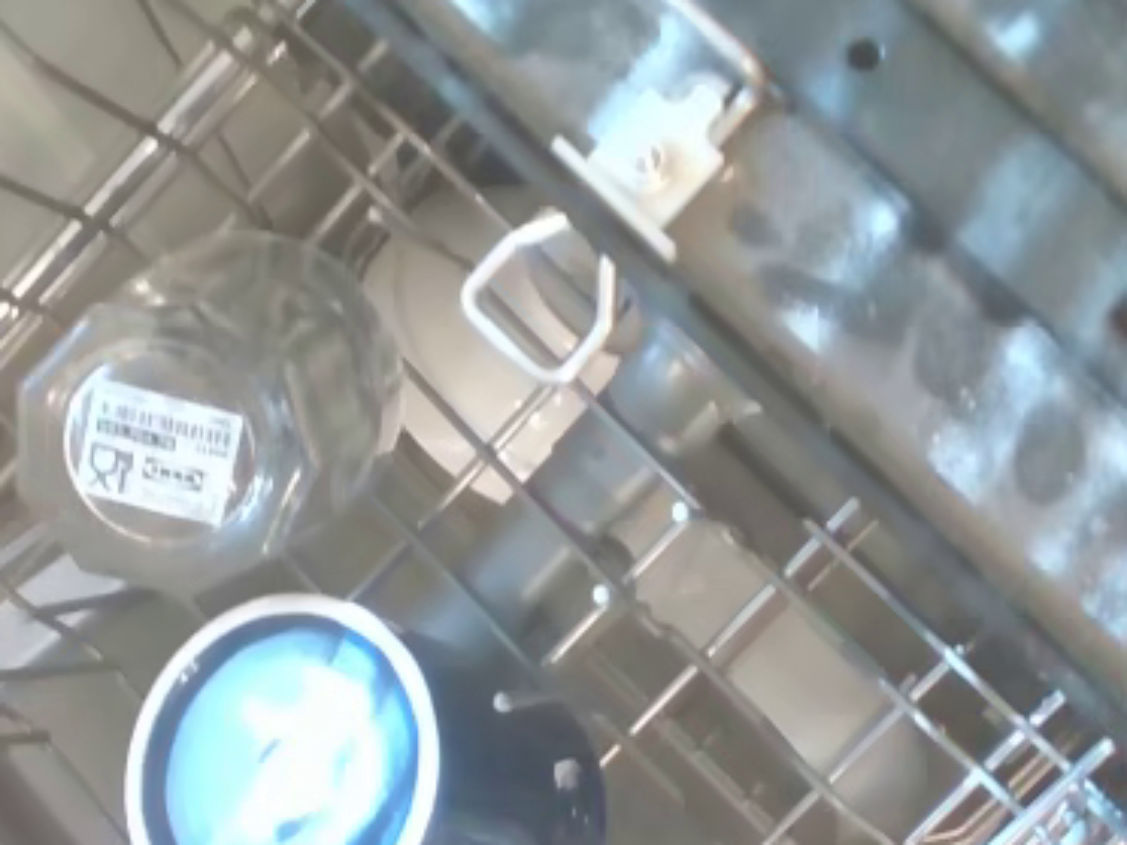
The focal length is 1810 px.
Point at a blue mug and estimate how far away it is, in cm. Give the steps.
Location: (340, 785)
Opposite edges: (134, 749), (605, 832)
Apparent size = √((605 − 134)² + (832 − 749)²) = 478 px
Real size ≈ 12.2 cm
Depth = focal length × real size ÷ apparent size = 1810 × 12.2 ÷ 478 = 46.2 cm
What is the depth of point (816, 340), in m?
0.299
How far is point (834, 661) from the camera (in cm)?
52.7
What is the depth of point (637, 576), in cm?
52.2
